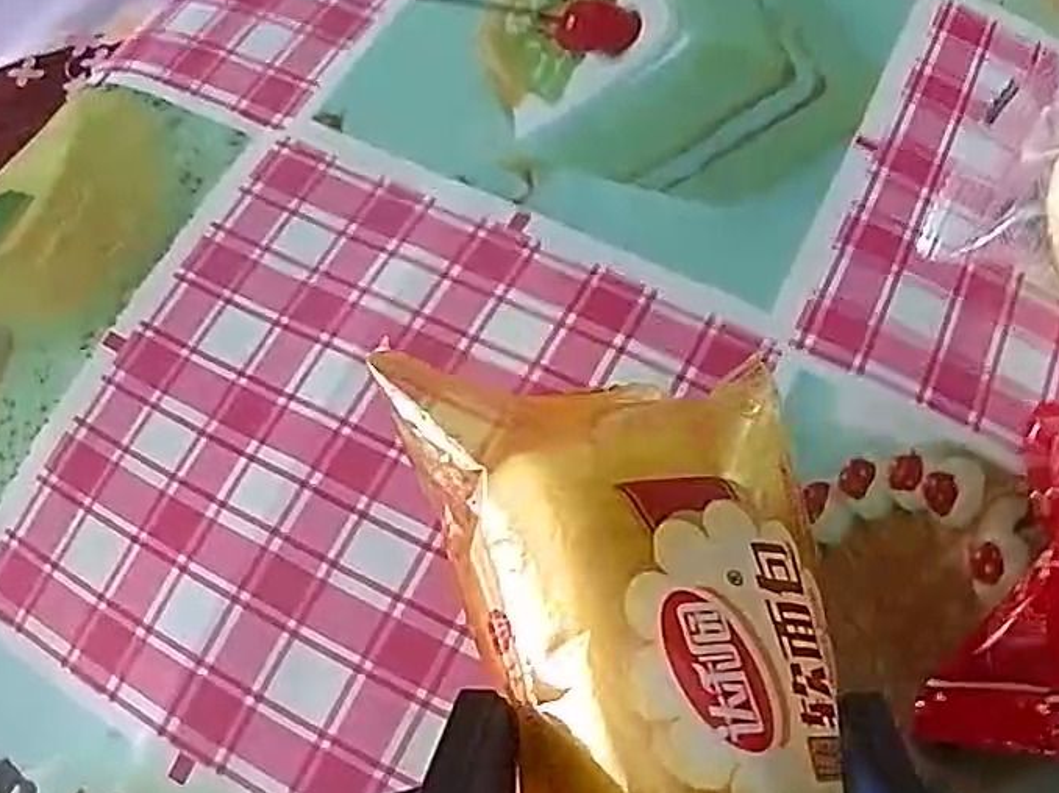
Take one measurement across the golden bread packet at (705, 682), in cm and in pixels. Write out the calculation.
Physical span ~ 3.8 cm
Edge pixels: (520, 725), (830, 654)
Span in the image = sqrt((830 - 520)**2 + (725 - 654)**2) = 318 px
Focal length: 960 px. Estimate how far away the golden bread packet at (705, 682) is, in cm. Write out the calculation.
Distance = focal length * physical span / span in the image = 960 * 3.8 / 318 = 11.5 cm
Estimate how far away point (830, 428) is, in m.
0.187
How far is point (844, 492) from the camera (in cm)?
18.1
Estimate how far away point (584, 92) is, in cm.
21.3
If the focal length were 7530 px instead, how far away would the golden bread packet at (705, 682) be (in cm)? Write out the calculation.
Distance = focal length * physical span / span in the image = 7530 * 3.8 / 318 = 90.0 cm
